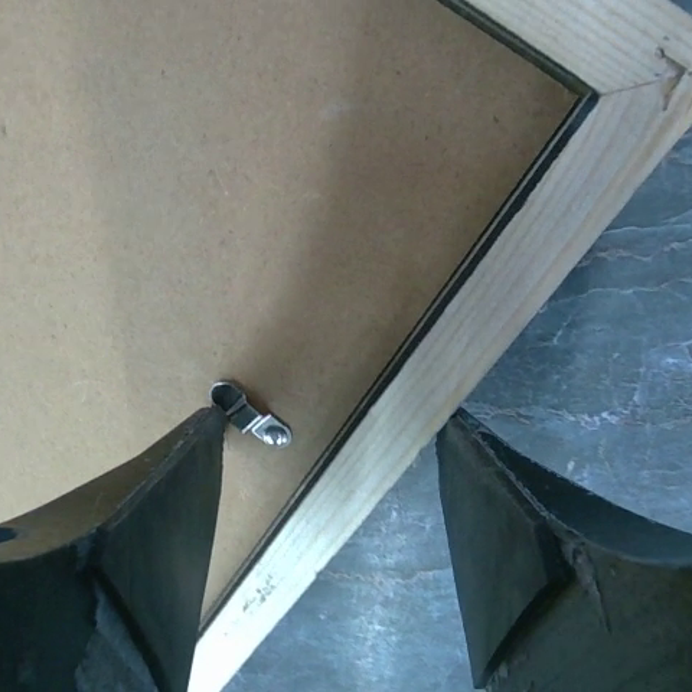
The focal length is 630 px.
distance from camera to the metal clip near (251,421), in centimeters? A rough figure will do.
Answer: 15
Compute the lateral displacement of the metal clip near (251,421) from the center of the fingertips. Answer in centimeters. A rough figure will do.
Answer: 2 left
